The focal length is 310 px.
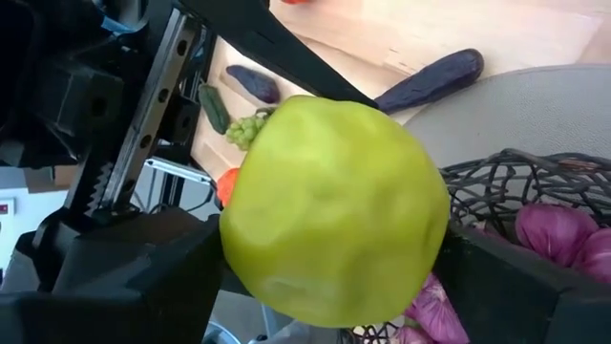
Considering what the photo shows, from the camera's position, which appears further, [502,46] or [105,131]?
[502,46]

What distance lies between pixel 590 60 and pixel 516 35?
62 mm

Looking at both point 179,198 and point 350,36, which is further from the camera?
point 179,198

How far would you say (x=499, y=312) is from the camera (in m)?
0.073

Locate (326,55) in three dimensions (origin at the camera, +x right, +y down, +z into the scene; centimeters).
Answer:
(3.3, -16.8, 43.7)

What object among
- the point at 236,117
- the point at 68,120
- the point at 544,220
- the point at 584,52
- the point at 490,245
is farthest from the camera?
the point at 236,117

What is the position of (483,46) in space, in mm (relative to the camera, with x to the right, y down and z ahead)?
(180, -128, 305)

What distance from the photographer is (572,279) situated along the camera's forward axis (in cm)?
6.2

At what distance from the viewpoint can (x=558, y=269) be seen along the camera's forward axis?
67mm

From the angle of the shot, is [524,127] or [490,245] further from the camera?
[524,127]

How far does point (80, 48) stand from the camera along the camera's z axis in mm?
117

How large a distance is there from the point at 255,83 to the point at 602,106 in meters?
0.418

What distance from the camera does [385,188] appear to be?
0.262ft

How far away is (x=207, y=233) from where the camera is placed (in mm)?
88

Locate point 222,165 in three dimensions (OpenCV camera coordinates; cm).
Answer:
(-16.1, -1.8, 62.6)

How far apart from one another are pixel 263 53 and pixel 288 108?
0.136ft

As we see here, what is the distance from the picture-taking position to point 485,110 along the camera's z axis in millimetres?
306

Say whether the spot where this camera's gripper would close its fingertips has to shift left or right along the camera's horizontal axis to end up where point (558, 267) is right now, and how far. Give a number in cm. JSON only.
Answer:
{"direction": "right", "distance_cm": 4.7}

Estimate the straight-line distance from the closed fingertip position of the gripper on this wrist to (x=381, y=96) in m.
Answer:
0.280

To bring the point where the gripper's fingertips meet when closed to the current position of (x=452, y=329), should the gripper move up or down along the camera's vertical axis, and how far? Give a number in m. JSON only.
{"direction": "down", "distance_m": 0.095}

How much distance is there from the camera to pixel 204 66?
631 mm

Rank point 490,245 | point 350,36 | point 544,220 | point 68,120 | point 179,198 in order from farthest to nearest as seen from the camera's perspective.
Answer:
point 179,198
point 350,36
point 544,220
point 68,120
point 490,245

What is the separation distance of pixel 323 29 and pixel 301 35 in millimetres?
42

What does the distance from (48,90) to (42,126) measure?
0.017m

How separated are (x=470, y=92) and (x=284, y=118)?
294 millimetres

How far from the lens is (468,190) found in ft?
0.944

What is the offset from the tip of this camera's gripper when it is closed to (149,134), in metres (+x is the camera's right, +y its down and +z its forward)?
(-0.077, -0.036, 0.025)
